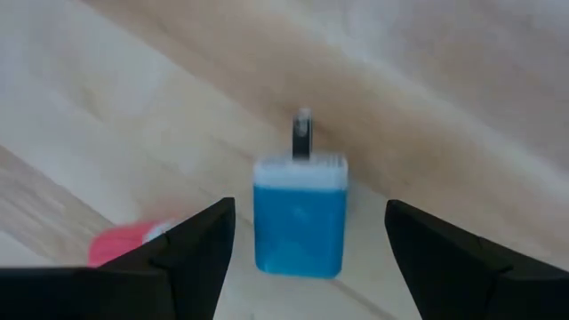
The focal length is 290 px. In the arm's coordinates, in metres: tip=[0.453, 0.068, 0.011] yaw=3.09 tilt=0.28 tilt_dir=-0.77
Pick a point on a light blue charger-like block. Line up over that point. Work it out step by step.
Light blue charger-like block: pixel (300, 187)
Spot straight below the gripper: (312, 210)
Offset right in the image ≈ -0.003 m
Offset up in the image ≈ 0.012 m
Image right, in the arm's axes = (cos(yaw), sin(yaw)) = (cos(3.09), sin(3.09)) = (-0.999, 0.052)
Image up, in the arm's axes = (-sin(yaw), cos(yaw)) = (-0.052, -0.999)
Move = offset right × image right + offset up × image up = -0.003 × (-0.999, 0.052) + 0.012 × (-0.052, -0.999) = (0.002, -0.012) m
Target = tip + move = (0.453, 0.068) + (0.002, -0.012) = (0.455, 0.056) m
Distance to move = √(0.002² + (-0.012)²) = 0.012 m
Lined up before the move (within 0.02 m)? 0.012 < 0.02, so yes
